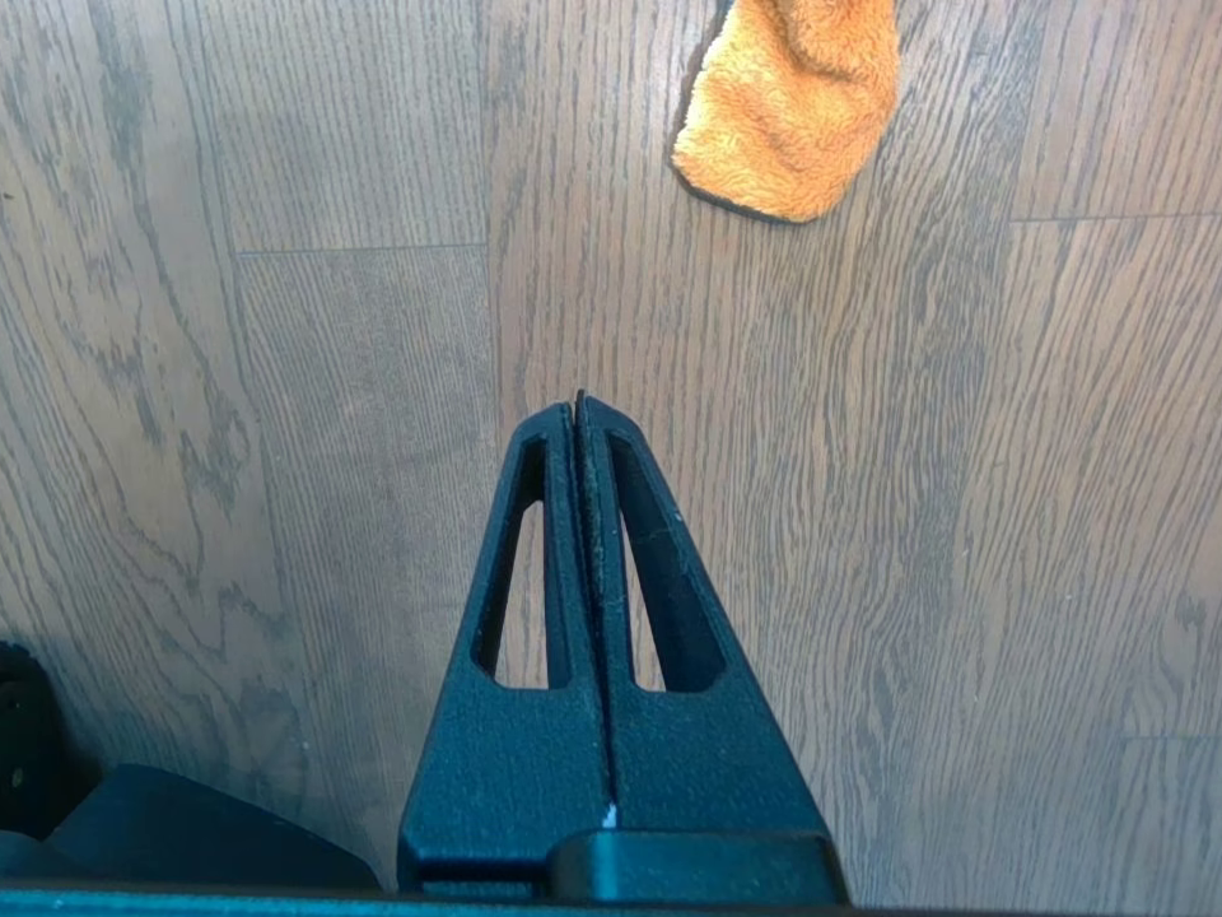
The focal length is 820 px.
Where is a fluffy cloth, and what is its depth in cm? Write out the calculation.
Position in the image: (791, 106)
Opposite edges: (702, 68), (884, 125)
Size in pixels = sqrt((884 - 702)**2 + (125 - 68)**2) = 191 px
Real size ~ 8.2 cm
Distance from the camera = focal length * real size / size in pixels = 820 * 8.2 / 191 = 35.2 cm
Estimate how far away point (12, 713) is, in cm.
45.7
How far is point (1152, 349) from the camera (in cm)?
41.5
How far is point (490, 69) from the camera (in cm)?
37.2
